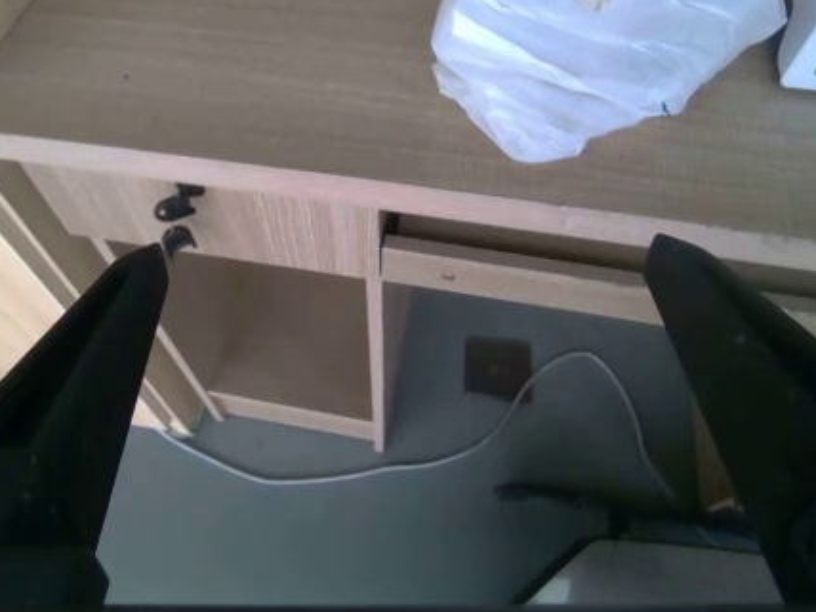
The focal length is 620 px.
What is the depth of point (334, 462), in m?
1.014
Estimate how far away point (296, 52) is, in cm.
46.7
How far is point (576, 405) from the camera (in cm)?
103.7
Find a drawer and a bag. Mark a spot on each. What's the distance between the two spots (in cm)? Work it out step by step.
Drawer: pixel (254, 227), depth ≈ 50.0 cm
Bag: pixel (593, 25), depth ≈ 34.1 cm
Offset across the image ≈ 23.1 cm
Depth offset = 50.0 - 34.1 = 15.9 cm
Distance = √(offset across the image² + depth offset²) = √(23.1² + 15.9²) = 28.0 cm
